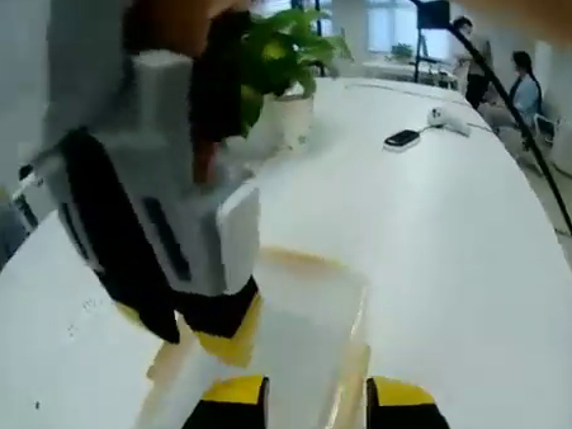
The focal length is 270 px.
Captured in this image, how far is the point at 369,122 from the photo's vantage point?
0.66m

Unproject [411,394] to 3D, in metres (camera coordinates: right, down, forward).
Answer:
(0.047, 0.067, 0.077)

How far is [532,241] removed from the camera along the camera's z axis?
24.4 cm

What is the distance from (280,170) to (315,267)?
241mm

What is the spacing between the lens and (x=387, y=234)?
29.9cm

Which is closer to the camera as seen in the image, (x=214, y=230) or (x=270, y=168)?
(x=214, y=230)

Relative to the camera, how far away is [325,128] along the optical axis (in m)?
0.64

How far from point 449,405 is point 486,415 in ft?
0.12

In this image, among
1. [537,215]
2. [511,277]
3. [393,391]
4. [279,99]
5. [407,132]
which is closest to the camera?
[393,391]

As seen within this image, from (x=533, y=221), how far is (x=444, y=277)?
219mm

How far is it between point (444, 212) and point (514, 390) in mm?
247

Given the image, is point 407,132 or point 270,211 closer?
point 270,211

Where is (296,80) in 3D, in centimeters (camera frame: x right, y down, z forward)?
(1.3, -26.7, 48.7)

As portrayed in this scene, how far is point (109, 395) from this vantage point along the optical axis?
0.18m

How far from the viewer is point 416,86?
45.84 inches

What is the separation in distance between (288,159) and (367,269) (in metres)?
0.31

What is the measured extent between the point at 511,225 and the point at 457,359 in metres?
0.24

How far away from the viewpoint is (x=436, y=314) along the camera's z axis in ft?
0.66

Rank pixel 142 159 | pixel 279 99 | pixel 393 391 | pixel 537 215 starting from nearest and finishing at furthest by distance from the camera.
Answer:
1. pixel 142 159
2. pixel 393 391
3. pixel 537 215
4. pixel 279 99

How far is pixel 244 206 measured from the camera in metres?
0.07

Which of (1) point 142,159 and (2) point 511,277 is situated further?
(2) point 511,277

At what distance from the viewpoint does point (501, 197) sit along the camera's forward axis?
331mm

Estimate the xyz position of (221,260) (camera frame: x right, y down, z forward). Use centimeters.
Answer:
(-1.8, 1.2, 7.2)
